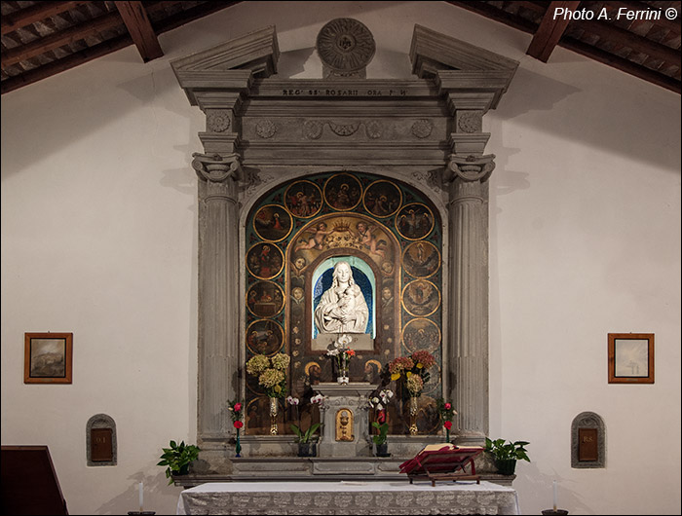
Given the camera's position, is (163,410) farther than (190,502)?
Yes

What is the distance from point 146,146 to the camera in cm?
886

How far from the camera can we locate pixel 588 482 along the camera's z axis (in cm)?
854

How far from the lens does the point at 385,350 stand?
8.77 m

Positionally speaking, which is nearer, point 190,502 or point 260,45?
point 190,502

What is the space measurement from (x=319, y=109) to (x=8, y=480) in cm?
502

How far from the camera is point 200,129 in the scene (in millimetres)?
8906

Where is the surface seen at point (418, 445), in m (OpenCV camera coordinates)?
(0.82, 1.97, 8.38)

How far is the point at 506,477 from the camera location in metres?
8.04

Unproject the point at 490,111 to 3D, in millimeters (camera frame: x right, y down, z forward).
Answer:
(1685, -1652, 8961)

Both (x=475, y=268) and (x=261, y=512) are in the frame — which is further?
(x=475, y=268)

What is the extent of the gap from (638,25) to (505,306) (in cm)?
327

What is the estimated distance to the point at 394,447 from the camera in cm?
839

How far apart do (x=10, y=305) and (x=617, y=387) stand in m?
6.66

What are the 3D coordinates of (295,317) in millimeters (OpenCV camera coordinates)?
(-504, 667, 8852)

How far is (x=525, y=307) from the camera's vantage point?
28.6 ft

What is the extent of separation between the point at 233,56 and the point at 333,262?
249 cm

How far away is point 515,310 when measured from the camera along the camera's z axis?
8703mm

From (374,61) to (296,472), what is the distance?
4586 millimetres

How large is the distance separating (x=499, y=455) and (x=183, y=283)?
3.79 m

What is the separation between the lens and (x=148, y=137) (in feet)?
29.1
